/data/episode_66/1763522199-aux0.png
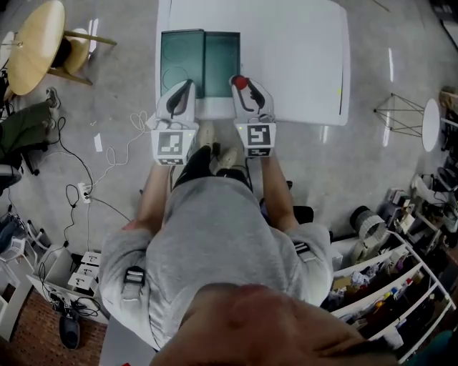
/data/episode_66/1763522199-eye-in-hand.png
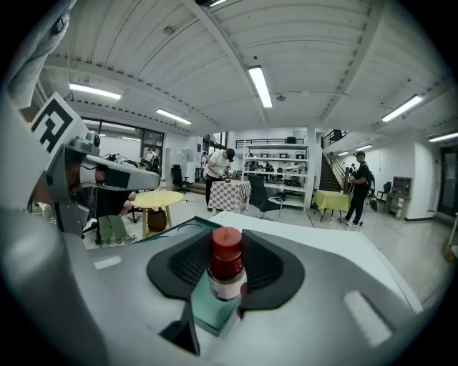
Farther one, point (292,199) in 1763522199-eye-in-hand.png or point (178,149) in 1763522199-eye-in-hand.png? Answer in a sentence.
That's point (178,149) in 1763522199-eye-in-hand.png.
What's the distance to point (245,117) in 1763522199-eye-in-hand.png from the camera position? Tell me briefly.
About 3.45 m.
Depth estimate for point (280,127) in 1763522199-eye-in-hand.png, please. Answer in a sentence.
Its depth is about 3.29 m.
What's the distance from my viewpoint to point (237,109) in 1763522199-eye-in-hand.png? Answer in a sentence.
I'd estimate 2.96 m.
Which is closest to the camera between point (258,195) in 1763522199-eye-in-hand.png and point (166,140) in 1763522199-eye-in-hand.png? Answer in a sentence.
Point (258,195) in 1763522199-eye-in-hand.png is nearer the lens.
